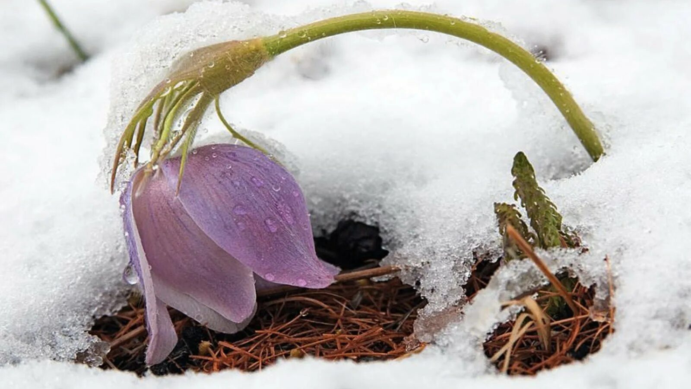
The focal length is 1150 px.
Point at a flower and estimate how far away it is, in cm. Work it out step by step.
Pixel: (216, 238)
Edges: (141, 290), (297, 184)
Span in pixels = √((297 − 141)² + (290 − 184)²) = 189 px
True span ≈ 4.8 cm
Distance from the camera = focal length × true span ÷ span in pixels = 1150 × 4.8 ÷ 189 = 29.2 cm
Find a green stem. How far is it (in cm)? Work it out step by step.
Pixel: (459, 32)
Edges: (265, 37), (591, 123)
Span in pixels = √((591 − 265)² + (123 − 37)²) = 337 px
True span ≈ 9.2 cm
Distance from the camera = focal length × true span ÷ span in pixels = 1150 × 9.2 ÷ 337 = 31.4 cm
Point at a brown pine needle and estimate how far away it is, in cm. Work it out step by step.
Pixel: (540, 266)
Edges: (506, 225), (578, 310)
Span in pixels = √((578 − 506)² + (310 − 225)²) = 111 px
True span ≈ 2.6 cm
Distance from the camera = focal length × true span ÷ span in pixels = 1150 × 2.6 ÷ 111 = 26.9 cm
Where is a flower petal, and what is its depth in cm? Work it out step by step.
Pixel: (153, 304)
Edges: (127, 186), (163, 359)
Span in pixels = √((163 − 127)² + (359 − 186)²) = 177 px
True span ≈ 4.4 cm
Distance from the camera = focal length × true span ÷ span in pixels = 1150 × 4.4 ÷ 177 = 28.6 cm
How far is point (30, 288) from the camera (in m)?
0.322
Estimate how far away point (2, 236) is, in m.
0.347
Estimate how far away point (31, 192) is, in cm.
36.9
